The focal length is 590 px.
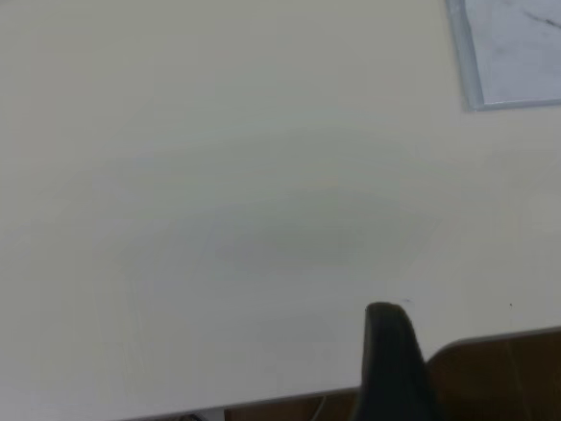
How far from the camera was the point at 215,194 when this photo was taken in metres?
0.527

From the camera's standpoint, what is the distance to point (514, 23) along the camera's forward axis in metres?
0.583

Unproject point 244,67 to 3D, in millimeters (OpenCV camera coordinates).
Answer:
(-36, -141, 583)

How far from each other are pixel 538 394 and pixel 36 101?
3.836 ft

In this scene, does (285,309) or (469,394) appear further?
(469,394)

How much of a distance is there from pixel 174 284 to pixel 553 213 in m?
0.325

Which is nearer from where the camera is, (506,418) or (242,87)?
(242,87)

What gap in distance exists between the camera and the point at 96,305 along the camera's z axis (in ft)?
1.612

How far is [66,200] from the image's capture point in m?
0.534

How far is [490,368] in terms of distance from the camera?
1.304 m

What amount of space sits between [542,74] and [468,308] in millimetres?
243

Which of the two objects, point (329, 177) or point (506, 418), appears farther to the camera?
point (506, 418)

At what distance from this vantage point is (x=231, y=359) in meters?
0.465

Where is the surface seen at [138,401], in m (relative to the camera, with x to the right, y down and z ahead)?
(-0.109, 0.147, 0.457)

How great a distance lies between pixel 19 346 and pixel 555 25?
1.866 ft

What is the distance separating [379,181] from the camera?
0.523 metres

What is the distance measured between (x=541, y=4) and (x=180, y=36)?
362 mm

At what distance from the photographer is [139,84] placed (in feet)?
1.910

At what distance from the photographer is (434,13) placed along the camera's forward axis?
1.952 feet

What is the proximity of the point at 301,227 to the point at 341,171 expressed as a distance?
65 millimetres

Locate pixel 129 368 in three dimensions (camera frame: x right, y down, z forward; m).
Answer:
(-0.119, 0.125, 0.468)
